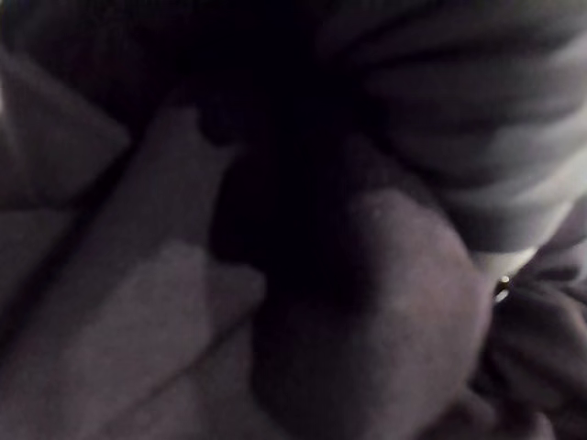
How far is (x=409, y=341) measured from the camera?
7.1 centimetres

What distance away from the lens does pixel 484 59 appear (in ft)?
0.16

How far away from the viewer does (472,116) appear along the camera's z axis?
5.6 cm

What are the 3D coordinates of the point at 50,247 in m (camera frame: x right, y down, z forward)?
(-0.070, 0.006, 0.077)

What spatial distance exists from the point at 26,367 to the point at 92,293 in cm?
2.4

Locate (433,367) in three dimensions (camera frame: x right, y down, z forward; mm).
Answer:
(31, 33, 66)

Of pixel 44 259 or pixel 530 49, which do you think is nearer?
pixel 530 49

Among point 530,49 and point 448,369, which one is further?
point 448,369

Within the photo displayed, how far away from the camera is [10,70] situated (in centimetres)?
6.9

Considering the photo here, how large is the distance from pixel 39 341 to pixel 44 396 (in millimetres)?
14

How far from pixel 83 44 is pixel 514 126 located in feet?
0.37

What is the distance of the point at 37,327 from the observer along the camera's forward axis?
0.07m

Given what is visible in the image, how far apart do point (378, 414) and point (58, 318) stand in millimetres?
83

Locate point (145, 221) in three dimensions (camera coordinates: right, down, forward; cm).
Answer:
(-4.1, -0.2, 7.2)

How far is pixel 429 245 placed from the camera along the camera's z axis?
0.07m

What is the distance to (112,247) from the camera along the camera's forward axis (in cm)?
7.1

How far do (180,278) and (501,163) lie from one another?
0.238 feet

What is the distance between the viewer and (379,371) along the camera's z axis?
72mm

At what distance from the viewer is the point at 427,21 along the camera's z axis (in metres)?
0.05

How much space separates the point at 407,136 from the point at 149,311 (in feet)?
0.24

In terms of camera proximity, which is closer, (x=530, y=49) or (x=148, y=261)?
(x=530, y=49)
